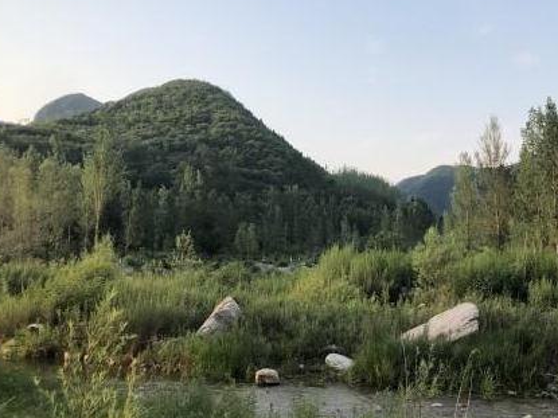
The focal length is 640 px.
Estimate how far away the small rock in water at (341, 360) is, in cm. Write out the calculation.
Edge pixels: (325, 357), (353, 366)
Physical size ≈ 35.0 cm
Apparent size = √((353 − 325)² + (366 − 357)²) = 29 px
Depth = focal length × physical size ÷ apparent size = 640 × 35.0 ÷ 29 = 772.4 cm
